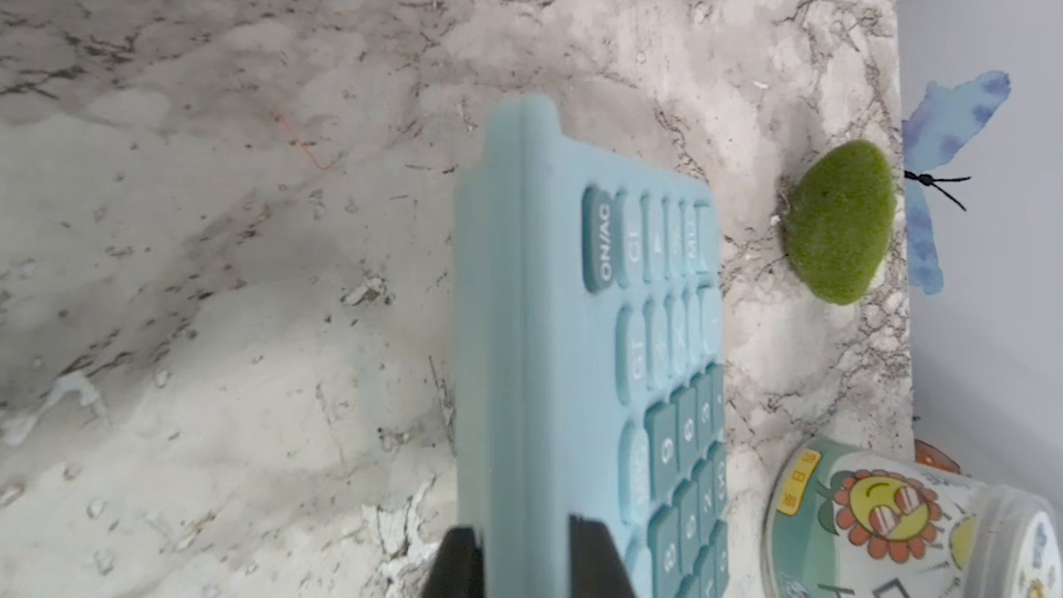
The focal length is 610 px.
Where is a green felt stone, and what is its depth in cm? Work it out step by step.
Position in the image: (840, 221)
Opposite edges: (794, 186), (892, 250)
Span in the image = √((892 − 794)² + (250 − 186)²) = 117 px
True span ≈ 5.1 cm
Depth = focal length × true span ÷ span in the image = 610 × 5.1 ÷ 117 = 26.6 cm
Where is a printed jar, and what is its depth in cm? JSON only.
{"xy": [901, 555], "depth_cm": 24.0}
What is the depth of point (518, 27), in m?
0.183
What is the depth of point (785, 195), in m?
0.278
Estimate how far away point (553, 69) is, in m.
0.192
